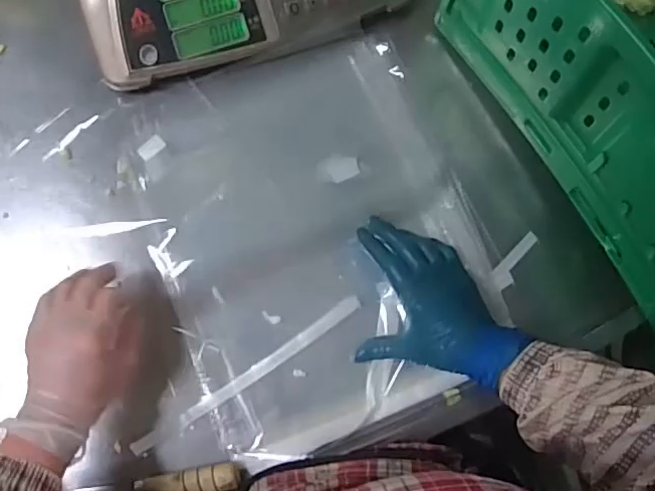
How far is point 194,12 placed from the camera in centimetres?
55.5

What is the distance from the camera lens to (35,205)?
1.840 feet

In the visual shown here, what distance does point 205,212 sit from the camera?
0.566 metres

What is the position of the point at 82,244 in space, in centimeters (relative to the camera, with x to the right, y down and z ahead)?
(-23.1, 0.1, 55.6)

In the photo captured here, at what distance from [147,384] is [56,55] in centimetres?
35.9

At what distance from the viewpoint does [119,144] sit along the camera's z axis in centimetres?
57.7

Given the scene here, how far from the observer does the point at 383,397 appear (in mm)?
561

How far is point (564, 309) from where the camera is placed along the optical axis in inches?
26.77

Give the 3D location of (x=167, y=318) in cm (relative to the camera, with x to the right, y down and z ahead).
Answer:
(-14.5, 6.8, 54.9)

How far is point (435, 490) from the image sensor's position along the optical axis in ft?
1.002

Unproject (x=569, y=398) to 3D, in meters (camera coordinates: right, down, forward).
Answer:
(0.188, 0.119, 0.440)

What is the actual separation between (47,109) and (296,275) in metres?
0.308

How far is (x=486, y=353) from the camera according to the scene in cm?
50.7

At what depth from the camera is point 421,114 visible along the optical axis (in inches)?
24.13
